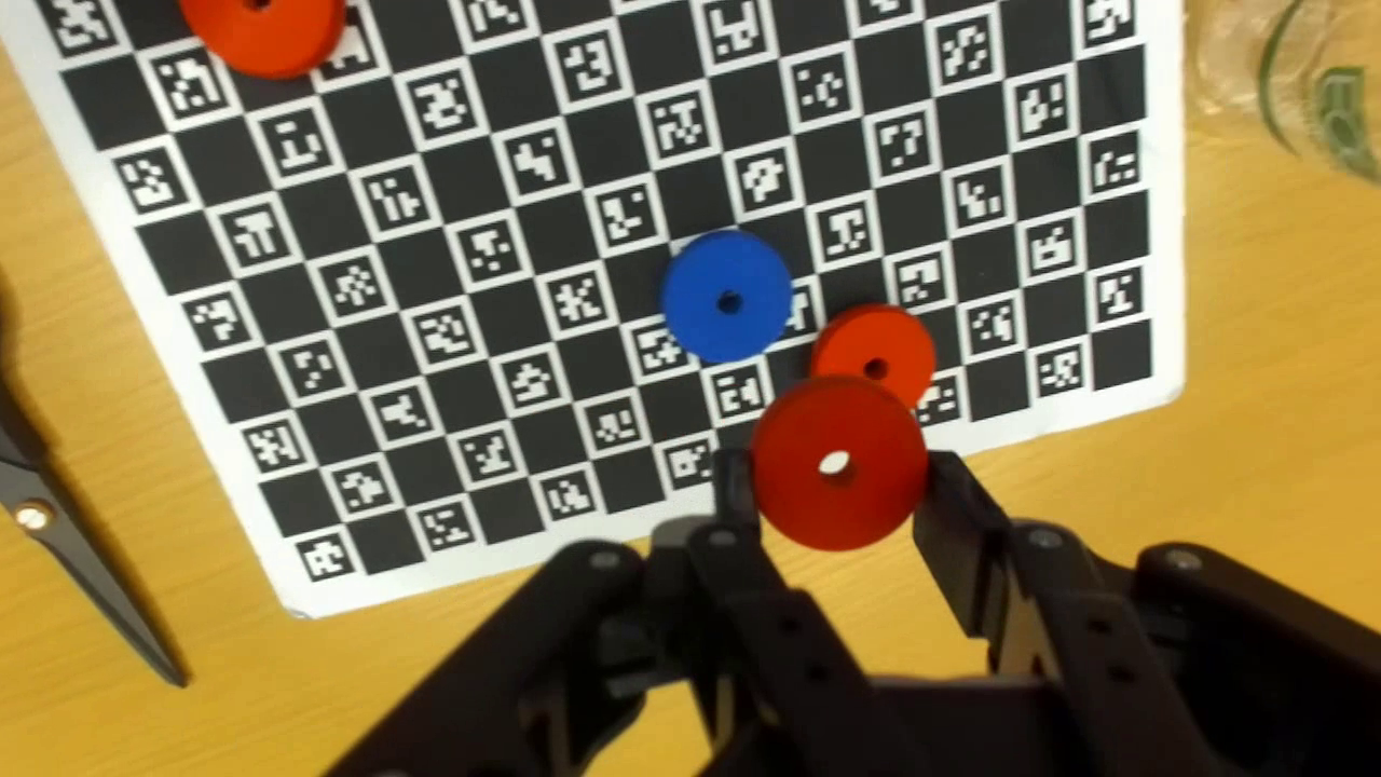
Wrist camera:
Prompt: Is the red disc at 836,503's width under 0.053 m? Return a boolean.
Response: True

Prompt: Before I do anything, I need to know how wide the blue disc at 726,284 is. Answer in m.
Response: My estimate is 0.037 m.

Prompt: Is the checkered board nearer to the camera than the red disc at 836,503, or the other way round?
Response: The red disc, by the look of it.

